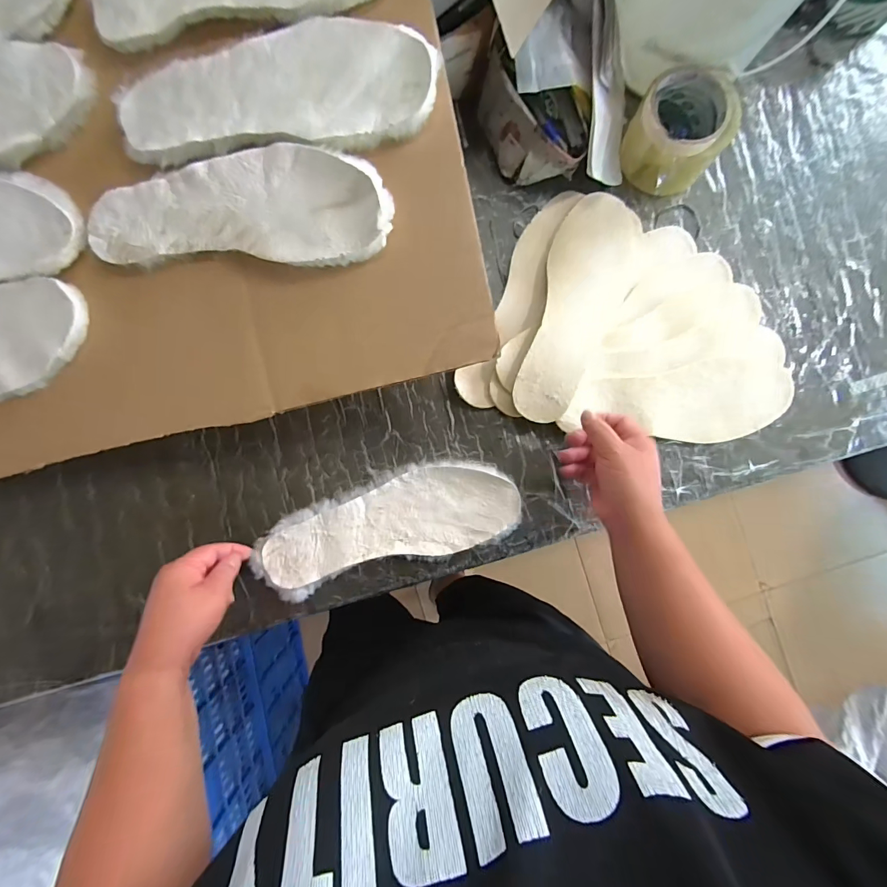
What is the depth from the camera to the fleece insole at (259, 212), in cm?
35.9
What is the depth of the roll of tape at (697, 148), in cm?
45.0
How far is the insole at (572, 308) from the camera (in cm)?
45.8
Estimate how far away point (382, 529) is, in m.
0.440
